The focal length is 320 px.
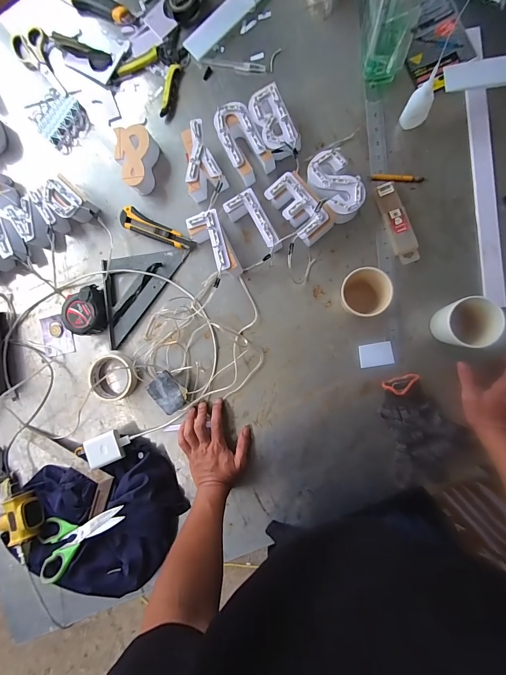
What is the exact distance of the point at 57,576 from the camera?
59.0 cm

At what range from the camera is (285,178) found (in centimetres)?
54.7

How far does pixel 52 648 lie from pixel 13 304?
1893mm

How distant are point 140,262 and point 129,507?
45.2cm

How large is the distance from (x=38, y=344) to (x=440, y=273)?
0.789 m

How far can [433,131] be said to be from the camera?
0.573 metres

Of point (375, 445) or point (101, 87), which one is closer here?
point (375, 445)

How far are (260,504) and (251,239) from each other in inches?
19.22

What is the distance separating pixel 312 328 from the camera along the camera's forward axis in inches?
22.53

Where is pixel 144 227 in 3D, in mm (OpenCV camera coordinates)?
(-211, -213, 621)

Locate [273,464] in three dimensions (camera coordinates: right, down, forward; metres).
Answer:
(0.038, 0.232, 0.588)

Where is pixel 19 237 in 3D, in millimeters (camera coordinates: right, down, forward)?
(-464, -198, 635)

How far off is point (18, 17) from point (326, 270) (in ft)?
2.800

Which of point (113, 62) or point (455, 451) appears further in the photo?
point (113, 62)

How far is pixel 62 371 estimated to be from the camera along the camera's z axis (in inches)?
26.29

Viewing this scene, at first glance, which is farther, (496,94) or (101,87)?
(101,87)

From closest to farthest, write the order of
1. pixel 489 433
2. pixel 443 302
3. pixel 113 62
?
pixel 489 433, pixel 443 302, pixel 113 62

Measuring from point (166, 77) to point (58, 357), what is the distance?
1.963 feet

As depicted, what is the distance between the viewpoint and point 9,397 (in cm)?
66.6

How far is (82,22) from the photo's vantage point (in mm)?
668

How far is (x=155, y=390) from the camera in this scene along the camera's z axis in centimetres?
59.5

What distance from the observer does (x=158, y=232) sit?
0.610 metres

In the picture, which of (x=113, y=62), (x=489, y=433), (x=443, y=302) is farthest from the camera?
(x=113, y=62)
